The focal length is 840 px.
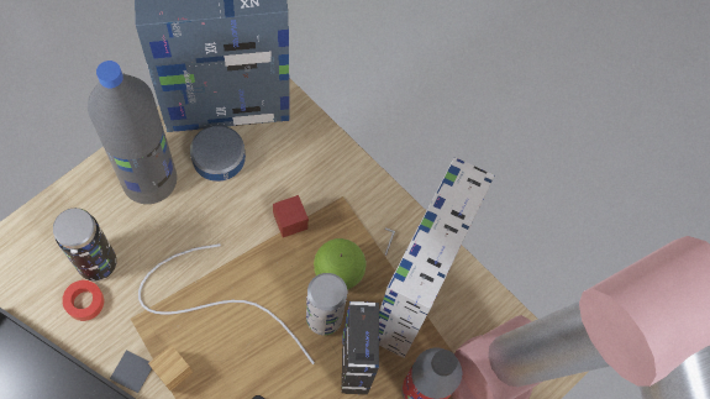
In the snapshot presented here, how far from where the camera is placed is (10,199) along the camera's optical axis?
2.02m

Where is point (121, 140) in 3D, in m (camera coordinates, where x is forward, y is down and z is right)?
(1.086, -0.079, -0.308)

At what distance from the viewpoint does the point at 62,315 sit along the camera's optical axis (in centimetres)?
120.0

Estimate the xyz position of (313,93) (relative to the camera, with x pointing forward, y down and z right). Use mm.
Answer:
(2202, -279, -111)

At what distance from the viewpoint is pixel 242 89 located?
1.25 metres

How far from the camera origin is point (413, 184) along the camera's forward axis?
2.11m

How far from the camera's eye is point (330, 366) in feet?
3.92

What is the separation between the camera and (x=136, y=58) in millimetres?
2212

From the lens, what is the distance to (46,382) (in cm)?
115.6

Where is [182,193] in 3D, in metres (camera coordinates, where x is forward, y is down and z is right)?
(1.292, -0.010, -0.270)

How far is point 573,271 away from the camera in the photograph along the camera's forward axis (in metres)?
2.05

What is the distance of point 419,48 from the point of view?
2.28 meters

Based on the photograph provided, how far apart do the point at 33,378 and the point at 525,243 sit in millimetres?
1269
